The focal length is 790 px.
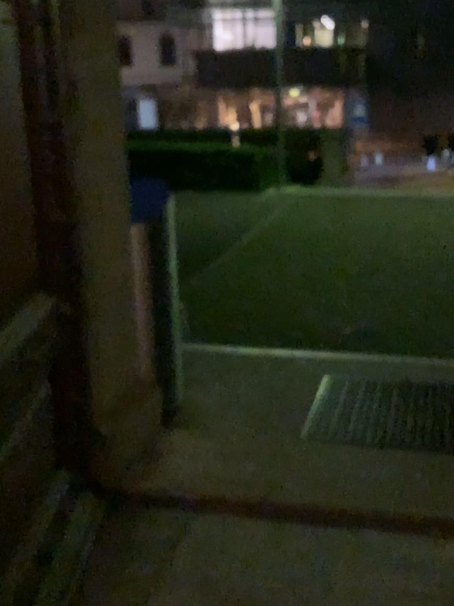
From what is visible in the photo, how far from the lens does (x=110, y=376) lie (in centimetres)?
299

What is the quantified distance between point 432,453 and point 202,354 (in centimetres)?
160

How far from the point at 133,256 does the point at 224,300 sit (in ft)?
5.76

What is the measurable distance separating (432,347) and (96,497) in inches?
83.5

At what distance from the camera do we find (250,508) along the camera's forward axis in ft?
9.27

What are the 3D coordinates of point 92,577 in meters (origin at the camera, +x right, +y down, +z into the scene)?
(-0.41, 0.84, 2.51)

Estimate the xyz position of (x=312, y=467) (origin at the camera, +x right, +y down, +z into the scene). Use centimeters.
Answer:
(33, 63, 308)

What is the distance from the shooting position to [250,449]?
3.27 metres

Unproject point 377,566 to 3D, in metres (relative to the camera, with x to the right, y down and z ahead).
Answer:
(0.47, 0.81, 2.48)

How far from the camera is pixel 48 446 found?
97.1 inches

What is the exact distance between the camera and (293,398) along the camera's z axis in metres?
3.75

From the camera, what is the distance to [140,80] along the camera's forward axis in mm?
3037

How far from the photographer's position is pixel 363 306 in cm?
453

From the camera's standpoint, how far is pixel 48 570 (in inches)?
92.9

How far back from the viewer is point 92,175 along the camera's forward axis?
8.96 feet
